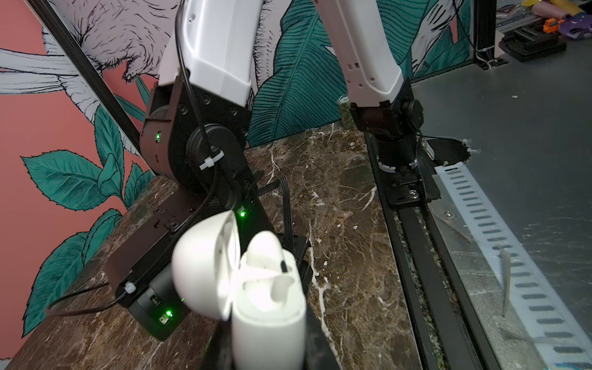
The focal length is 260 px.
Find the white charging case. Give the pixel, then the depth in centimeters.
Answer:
[267, 329], 6.4 centimeters

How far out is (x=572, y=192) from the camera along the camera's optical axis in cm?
35.1

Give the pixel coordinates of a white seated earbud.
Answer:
(265, 249)

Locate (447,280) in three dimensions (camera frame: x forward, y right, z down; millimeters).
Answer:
(330, 174, 103)

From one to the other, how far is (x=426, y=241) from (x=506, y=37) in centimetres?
56.5

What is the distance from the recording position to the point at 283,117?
779 mm

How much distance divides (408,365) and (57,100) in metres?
0.961

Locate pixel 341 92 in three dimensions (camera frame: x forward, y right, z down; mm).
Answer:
(724, 122, -244)

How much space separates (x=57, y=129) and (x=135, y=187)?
27.6 centimetres

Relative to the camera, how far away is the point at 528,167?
39.6 cm

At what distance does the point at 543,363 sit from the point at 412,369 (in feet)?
0.334

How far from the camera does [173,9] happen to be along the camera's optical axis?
625 mm

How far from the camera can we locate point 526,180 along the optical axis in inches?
15.06

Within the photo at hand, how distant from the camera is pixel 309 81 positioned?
71.2cm

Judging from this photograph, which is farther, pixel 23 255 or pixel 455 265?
pixel 23 255

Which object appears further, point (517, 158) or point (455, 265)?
point (517, 158)

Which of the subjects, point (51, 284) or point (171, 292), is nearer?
point (171, 292)

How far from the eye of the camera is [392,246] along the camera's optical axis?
1.252 feet

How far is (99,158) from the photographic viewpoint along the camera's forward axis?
743 mm
